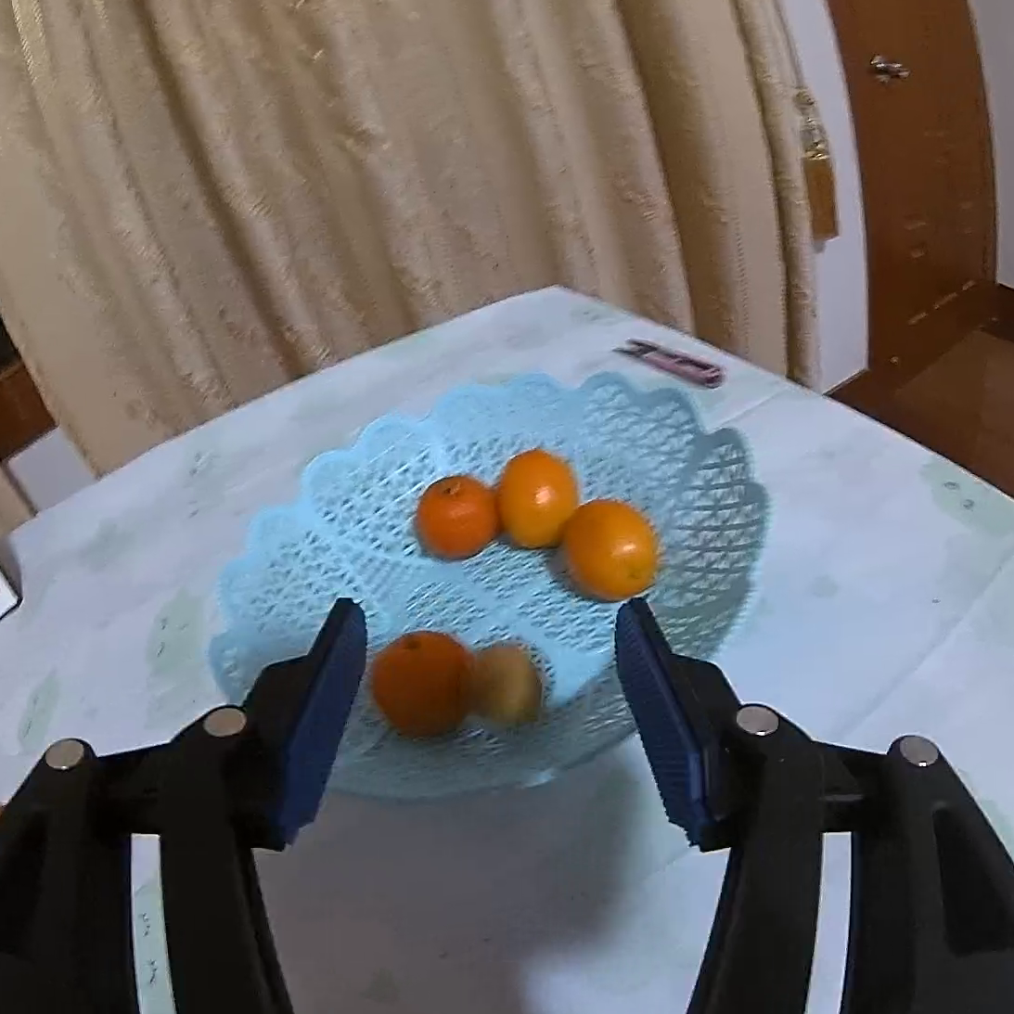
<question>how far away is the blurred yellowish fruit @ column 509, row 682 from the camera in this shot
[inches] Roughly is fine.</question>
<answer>7 inches</answer>
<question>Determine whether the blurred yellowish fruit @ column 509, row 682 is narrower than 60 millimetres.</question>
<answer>yep</answer>
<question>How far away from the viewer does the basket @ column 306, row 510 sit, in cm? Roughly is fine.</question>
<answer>26 centimetres</answer>
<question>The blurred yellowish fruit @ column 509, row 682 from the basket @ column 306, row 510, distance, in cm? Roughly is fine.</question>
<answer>14 centimetres</answer>
